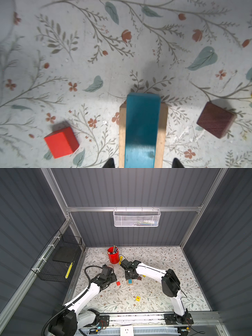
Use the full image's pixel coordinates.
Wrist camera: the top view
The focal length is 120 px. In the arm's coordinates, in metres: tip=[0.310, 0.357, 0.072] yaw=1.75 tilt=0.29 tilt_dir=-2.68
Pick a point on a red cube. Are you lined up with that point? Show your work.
Red cube: pixel (61, 142)
Going straight down, the gripper lands at: (143, 152)
Error right in the image ≈ -0.107 m
Error up in the image ≈ -0.011 m (measured in the arm's xy plane; from this camera angle, the point appears above the landing spot)
Image right, in the arm's axes = (cos(yaw), sin(yaw)) = (cos(1.75), sin(1.75)) = (-0.178, 0.984)
Image up, in the arm's axes = (-sin(yaw), cos(yaw)) = (-0.984, -0.178)
Move = error right × image right + error up × image up = -0.107 × (-0.178, 0.984) + (-0.011) × (-0.984, -0.178) = (0.030, -0.103) m
Target = tip + move = (0.310, 0.357) + (0.030, -0.103) = (0.340, 0.254) m
Length of the move = √(0.030² + (-0.103)²) = 0.107 m
Lined up (within 0.02 m)? 0.107 ≥ 0.02, so no
